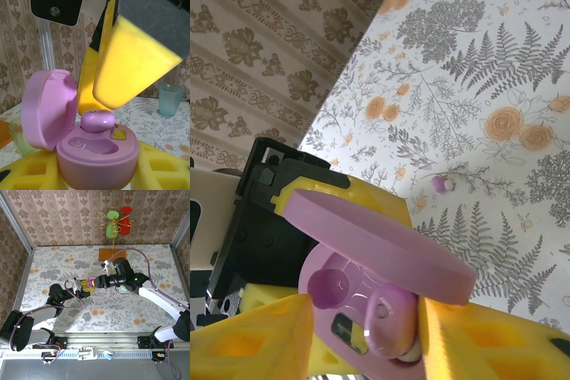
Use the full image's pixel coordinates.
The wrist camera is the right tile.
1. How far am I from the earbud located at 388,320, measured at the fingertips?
Approx. 8 millimeters
